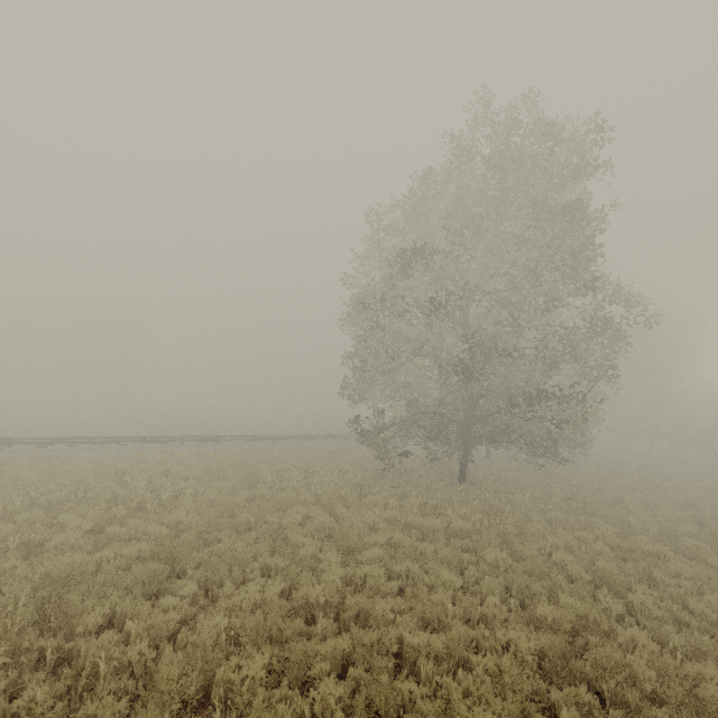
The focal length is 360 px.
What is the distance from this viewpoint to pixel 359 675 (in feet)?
17.3

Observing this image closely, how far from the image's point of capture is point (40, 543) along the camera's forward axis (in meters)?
8.23

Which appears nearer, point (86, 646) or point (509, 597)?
point (86, 646)

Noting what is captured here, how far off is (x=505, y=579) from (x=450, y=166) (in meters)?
16.5

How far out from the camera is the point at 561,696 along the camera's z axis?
4887mm

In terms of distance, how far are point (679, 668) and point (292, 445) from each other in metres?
23.1

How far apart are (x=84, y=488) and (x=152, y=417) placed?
2868 centimetres

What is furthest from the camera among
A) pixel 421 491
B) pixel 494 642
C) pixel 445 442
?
pixel 445 442

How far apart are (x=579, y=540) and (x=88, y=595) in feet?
43.4

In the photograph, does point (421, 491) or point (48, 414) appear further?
point (48, 414)

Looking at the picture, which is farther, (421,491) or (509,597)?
(421,491)

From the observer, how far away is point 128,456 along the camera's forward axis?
740 inches

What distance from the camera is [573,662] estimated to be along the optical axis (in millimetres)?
6141

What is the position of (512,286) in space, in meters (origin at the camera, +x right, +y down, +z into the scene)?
(7.02, -3.32, 16.47)

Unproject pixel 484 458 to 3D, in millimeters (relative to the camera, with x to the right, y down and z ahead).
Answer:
(9157, 7268, 26281)

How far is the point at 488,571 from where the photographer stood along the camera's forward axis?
8797 millimetres

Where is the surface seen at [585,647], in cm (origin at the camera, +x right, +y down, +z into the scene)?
(418, 534, 663)

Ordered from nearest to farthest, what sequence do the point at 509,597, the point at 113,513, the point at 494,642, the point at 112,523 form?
the point at 494,642
the point at 509,597
the point at 112,523
the point at 113,513

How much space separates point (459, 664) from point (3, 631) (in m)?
6.81

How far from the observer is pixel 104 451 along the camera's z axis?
61.1 feet
